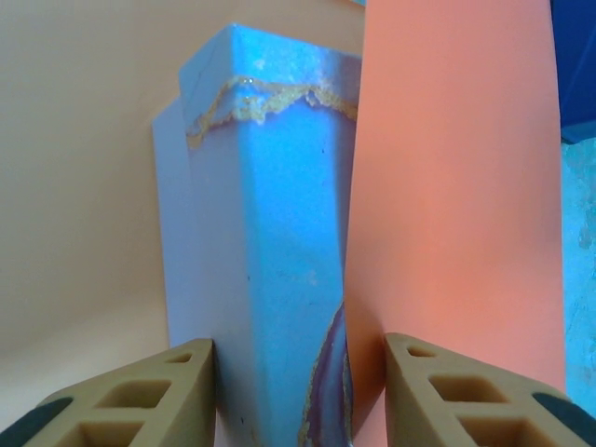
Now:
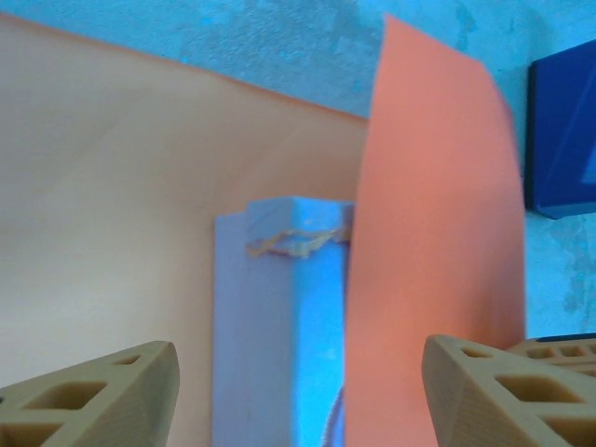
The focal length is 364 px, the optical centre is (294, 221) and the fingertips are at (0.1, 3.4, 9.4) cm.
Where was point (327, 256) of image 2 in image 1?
[299, 126]
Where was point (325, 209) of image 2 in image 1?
[287, 47]
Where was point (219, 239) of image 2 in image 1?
[161, 150]
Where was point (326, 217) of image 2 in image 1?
[290, 61]
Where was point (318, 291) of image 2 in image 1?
[287, 175]
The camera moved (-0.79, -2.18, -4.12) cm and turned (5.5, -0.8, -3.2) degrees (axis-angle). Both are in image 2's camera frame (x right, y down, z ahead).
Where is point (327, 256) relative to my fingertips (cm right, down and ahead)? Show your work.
Same point in image 1: (299, 126)
Lens distortion: small
Corrected for the turn = (299, 126) rotated by (-5.5, 0.8, 3.2) degrees = (308, 163)
Disparity in y = 163 - 256 = -93 px
Pixels from centre = 163 - 221 = -58 px
Depth = (focal length * move down - pixels from centre * move ahead) / disparity = (364 * (-2.18) - (-58) * (-4.12)) / (-93) = (-793.52 - 238.96) / (-93) = -1032.48 / (-93) = 11.1 cm
Right of the camera = (x - centre x) * depth / focal length = (327 - 294) * 11.1 / 364 = 1.0 cm
Down from the camera = (y - centre y) * depth / focal length = (256 - 221) * 11.1 / 364 = 1.1 cm
Offset = (right, down, depth) - fingertips = (1.0, 1.1, 11.1) - (0.1, 3.4, 9.4) = (0.9, -2.3, 1.7) cm
Between the fingers? no
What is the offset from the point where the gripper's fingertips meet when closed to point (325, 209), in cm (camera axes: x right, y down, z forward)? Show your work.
Same point in image 1: (287, 47)
Lens distortion: small
Corrected for the turn = (287, 47) rotated by (-5.5, 0.8, 3.2) degrees = (301, 88)
Disparity in y = 88 - 209 = -121 px
Pixels from centre = 88 - 221 = -133 px
Depth = (focal length * move down - pixels from centre * move ahead) / disparity = (364 * (-2.18) - (-133) * (-4.12)) / (-121) = (-793.52 - 547.96) / (-121) = -1341.48 / (-121) = 11.1 cm
Right of the camera = (x - centre x) * depth / focal length = (325 - 294) * 11.1 / 364 = 0.9 cm
Down from the camera = (y - centre y) * depth / focal length = (209 - 221) * 11.1 / 364 = -0.4 cm
Offset = (right, down, depth) - fingertips = (0.9, -0.4, 11.1) - (0.1, 3.4, 9.4) = (0.8, -3.8, 1.7) cm
Between the fingers? no
